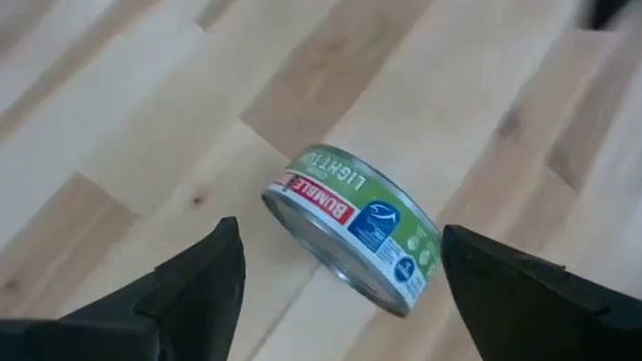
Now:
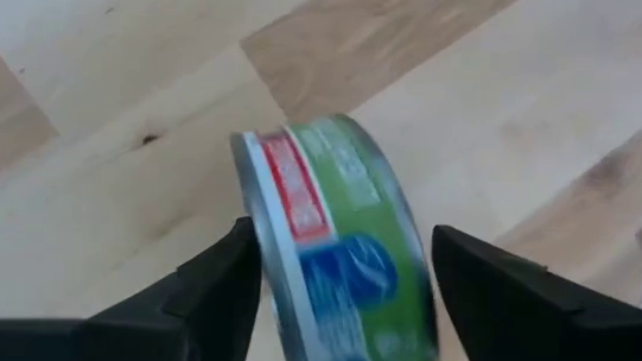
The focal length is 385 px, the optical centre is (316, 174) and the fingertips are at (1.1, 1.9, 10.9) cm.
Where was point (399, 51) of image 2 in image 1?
[344, 89]
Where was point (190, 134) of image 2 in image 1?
[224, 188]
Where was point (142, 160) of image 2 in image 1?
[199, 215]
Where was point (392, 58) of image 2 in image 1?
[341, 95]
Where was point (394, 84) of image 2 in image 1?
[348, 112]
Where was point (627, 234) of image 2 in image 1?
[538, 162]
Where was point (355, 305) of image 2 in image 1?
[387, 234]
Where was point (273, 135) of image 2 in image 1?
[292, 180]
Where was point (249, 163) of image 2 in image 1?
[291, 201]
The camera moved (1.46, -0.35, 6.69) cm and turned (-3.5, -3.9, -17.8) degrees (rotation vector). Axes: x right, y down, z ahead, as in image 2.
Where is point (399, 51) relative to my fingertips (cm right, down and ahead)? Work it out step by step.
In image 1: (344, 89)
Lens distortion: small
With the camera's turn undone = (344, 89) rotated by (3.5, 3.9, 17.8) degrees = (400, 81)
Parallax in y = 81 − 51 = 30 px
Pixels from centre = 81 − 174 = -93 px
Depth = (focal length × move down − pixels from centre × move ahead) / parallax = (385 × (-0.35) − (-93) × 6.69) / 30 = (-134.75 − (-622.17)) / 30 = 487.42 / 30 = 16.2 cm
Right of the camera = (x − centre x) × depth / focal length = (399 − 316) × 16.2 / 385 = 3.5 cm
Down from the camera = (y − centre y) × depth / focal length = (51 − 174) × 16.2 / 385 = -5.2 cm
Offset = (right, down, depth) − fingertips = (3.5, -5.2, 16.2) − (1.1, 1.9, 10.9) = (2.4, -7.1, 5.3) cm
Is that point where the fingertips would close? no
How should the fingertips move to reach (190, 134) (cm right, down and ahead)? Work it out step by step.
In image 1: (224, 188)
Lens distortion: small
With the camera's turn undone = (224, 188) rotated by (3.5, 3.9, 17.8) degrees = (254, 140)
Parallax in x = 254 − 190 = 64 px
Pixels from centre = 254 − 316 = -62 px
Depth = (focal length × move right − pixels from centre × move ahead) / parallax = (385 × 1.46 − (-62) × 6.69) / 64 = (562.1 − (-414.78)) / 64 = 976.88 / 64 = 15.3 cm
Right of the camera = (x − centre x) × depth / focal length = (190 − 316) × 15.3 / 385 = -5.0 cm
Down from the camera = (y − centre y) × depth / focal length = (134 − 174) × 15.3 / 385 = -1.6 cm
Offset = (right, down, depth) − fingertips = (-5.0, -1.6, 15.3) − (1.1, 1.9, 10.9) = (-6.1, -3.5, 4.4) cm
Is that point where the fingertips would close? no
